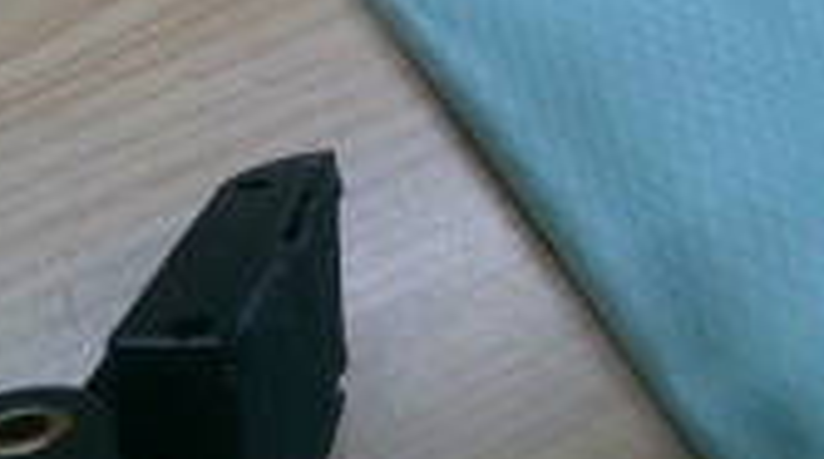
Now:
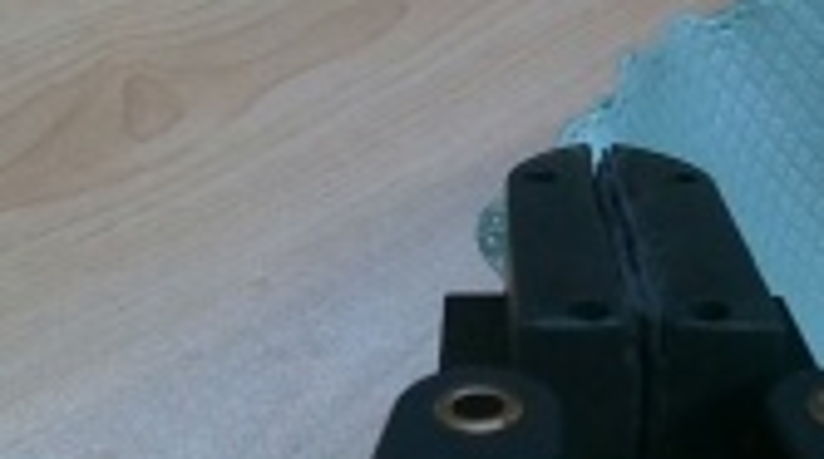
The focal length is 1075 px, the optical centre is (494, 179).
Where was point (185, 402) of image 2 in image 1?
out of view
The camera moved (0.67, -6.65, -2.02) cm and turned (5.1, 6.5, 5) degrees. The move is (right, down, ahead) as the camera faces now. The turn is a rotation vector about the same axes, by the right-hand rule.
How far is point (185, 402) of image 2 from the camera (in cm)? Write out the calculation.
Match in image 1: out of view, so can't triangulate
Depth ≈ 17.0 cm
